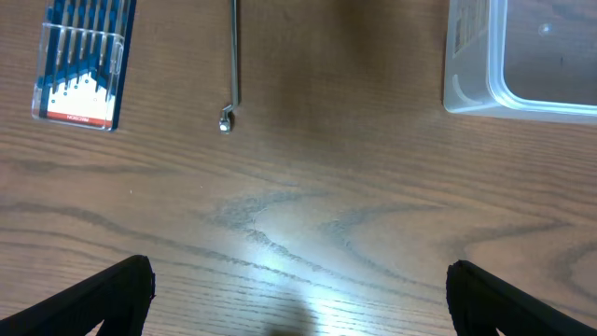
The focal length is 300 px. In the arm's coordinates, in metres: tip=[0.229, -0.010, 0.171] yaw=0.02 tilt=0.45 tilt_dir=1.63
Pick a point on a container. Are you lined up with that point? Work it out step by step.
Container: at (520, 42)
Where the gripper would land: (302, 205)
Offset right in the picture ~ 0.192 m
Offset up in the picture ~ 0.149 m
Picture right, in the arm's axes = (cos(yaw), sin(yaw)) = (cos(0.02), sin(0.02)) = (1.000, 0.020)
Picture up, in the arm's axes = (-sin(yaw), cos(yaw)) = (-0.020, 1.000)
Move = offset right * picture right + offset up * picture up = 0.192 * (1.000, 0.020) + 0.149 * (-0.020, 1.000) = (0.189, 0.153) m
Goal = tip + move = (0.229, -0.010) + (0.189, 0.153) = (0.418, 0.143) m
Length of the move = sqrt(0.189**2 + 0.153**2) = 0.243 m
Lined up (within 0.02 m)? 0.243 >= 0.02, so no
